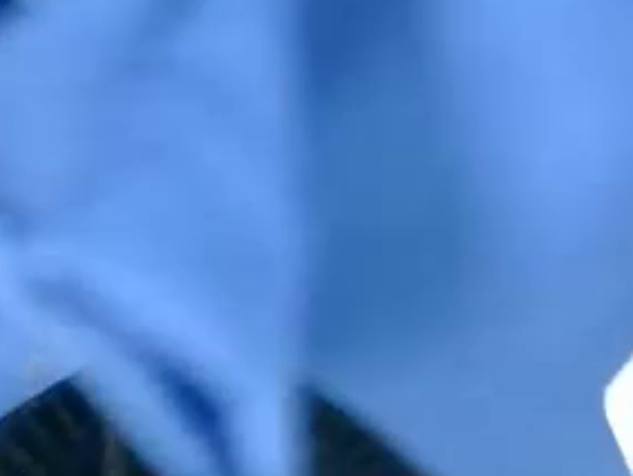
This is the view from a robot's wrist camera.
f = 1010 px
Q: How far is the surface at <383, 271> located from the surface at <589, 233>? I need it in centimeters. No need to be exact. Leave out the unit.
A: 3
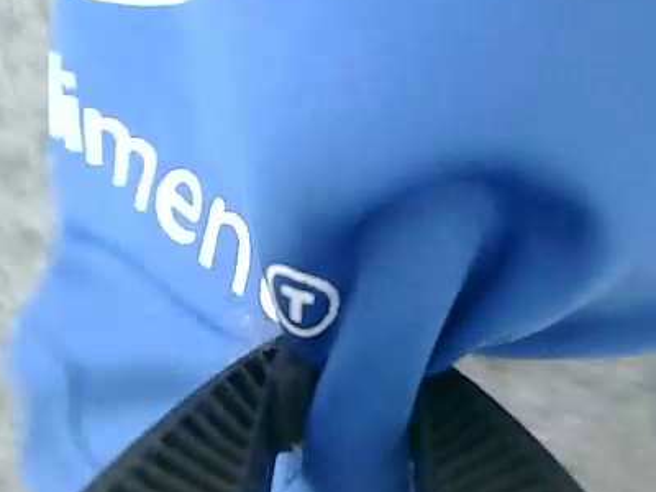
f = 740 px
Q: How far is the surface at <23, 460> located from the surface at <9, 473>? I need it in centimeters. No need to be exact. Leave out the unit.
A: 1
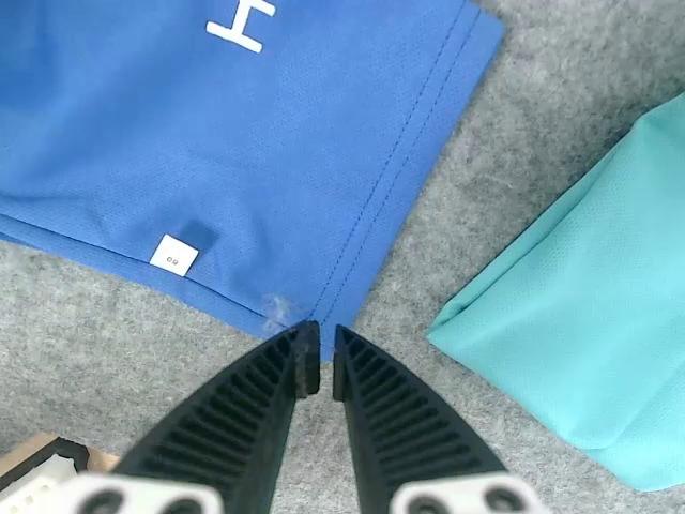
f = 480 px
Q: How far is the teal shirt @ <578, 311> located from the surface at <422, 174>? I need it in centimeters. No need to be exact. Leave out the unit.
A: 9
